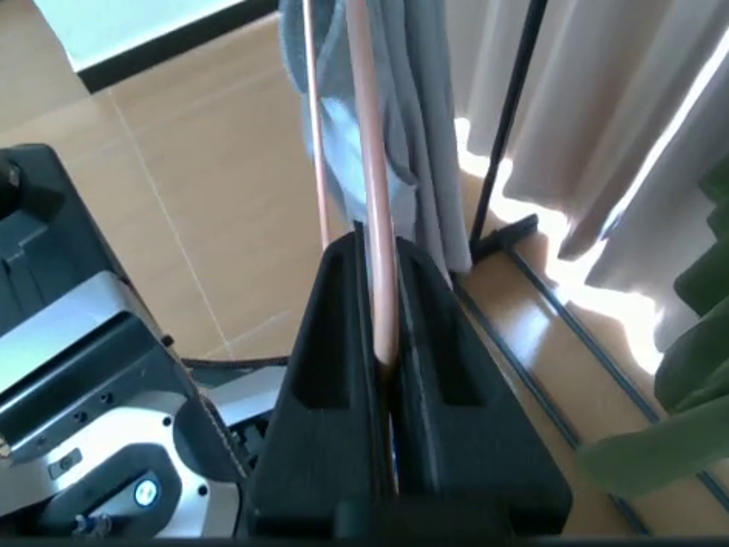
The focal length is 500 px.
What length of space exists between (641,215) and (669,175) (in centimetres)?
11.6

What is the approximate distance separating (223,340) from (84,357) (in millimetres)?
833

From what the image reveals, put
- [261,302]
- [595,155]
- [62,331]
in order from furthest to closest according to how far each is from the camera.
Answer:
[261,302] > [595,155] > [62,331]

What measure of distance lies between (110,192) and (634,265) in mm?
1392

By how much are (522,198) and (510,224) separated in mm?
71

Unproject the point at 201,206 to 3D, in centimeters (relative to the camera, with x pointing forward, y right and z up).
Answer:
(142.1, -46.5, 19.2)

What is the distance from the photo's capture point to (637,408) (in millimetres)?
992

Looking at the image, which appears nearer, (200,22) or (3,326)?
(3,326)

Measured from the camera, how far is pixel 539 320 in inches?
43.14

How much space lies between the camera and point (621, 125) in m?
0.824

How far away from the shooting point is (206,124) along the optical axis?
1.544 metres

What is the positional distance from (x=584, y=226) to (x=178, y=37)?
1472 mm

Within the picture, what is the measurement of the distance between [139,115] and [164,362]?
1.438 m

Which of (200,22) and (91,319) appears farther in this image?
(200,22)

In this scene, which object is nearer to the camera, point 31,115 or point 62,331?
point 62,331

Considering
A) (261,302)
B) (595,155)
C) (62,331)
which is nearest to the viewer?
(62,331)

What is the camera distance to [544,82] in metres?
0.906

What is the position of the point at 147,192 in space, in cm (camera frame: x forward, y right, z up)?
(146.9, -64.4, 24.1)

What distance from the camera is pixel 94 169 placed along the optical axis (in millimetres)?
1532

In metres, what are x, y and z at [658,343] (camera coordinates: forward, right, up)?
(1.043, 0.590, -0.141)

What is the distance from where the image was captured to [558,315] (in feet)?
3.609

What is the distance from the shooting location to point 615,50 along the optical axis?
74.3 cm

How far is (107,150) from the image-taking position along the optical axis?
1.561m
